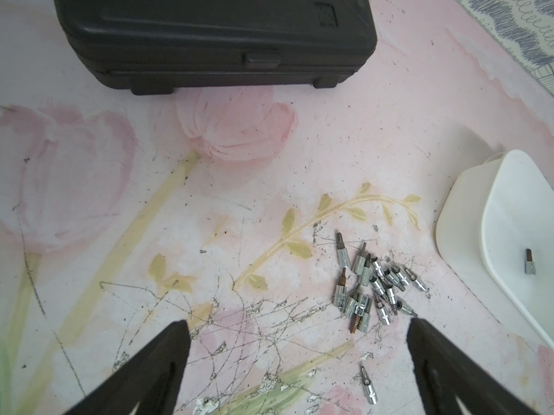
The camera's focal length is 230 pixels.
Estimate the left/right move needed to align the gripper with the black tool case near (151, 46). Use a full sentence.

Laterally, the black tool case near (151, 46) lies away from the gripper tips by 9.0 centimeters left.

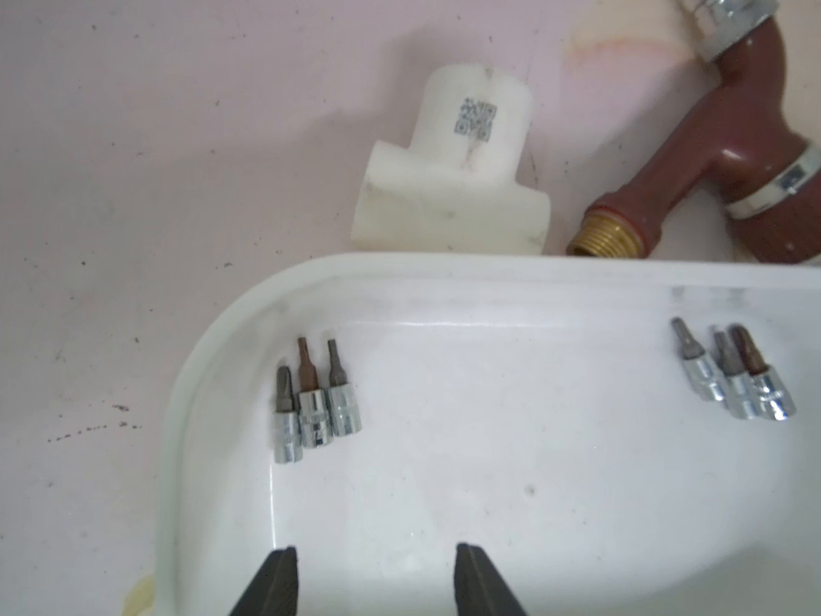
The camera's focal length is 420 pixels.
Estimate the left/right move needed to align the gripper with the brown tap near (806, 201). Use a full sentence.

Laterally, the brown tap near (806, 201) lies away from the gripper tips by 14.7 centimeters right.

